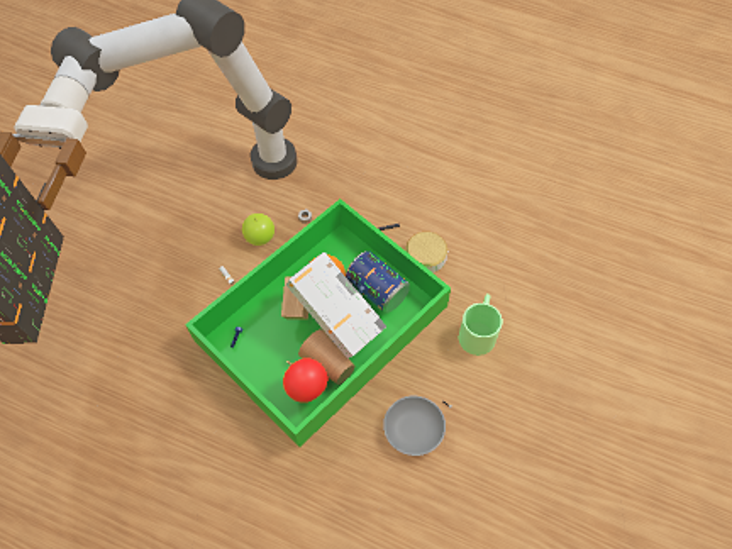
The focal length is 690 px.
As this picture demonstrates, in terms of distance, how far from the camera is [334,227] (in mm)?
1449

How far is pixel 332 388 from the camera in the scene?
1.271 metres

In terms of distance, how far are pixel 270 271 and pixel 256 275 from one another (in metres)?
0.039

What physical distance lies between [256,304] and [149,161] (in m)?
0.453

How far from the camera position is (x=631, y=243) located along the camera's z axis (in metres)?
1.431

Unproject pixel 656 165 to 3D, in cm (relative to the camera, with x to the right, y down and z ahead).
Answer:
(64.7, -24.2, 153.5)

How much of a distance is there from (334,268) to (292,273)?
0.599 ft

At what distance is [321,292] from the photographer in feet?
4.022

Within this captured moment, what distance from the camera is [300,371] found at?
1.186 metres

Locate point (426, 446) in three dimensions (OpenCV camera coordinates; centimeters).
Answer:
(10.7, 30.7, 120.6)

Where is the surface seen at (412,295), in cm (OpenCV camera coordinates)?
(9.4, 4.3, 137.0)

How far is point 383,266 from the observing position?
1.325 m

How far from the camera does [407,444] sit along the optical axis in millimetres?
1212

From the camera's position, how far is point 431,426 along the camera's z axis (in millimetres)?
1229

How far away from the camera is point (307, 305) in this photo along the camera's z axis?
4.043 ft

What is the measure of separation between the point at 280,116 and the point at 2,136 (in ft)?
1.665

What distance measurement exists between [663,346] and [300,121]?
0.928 meters
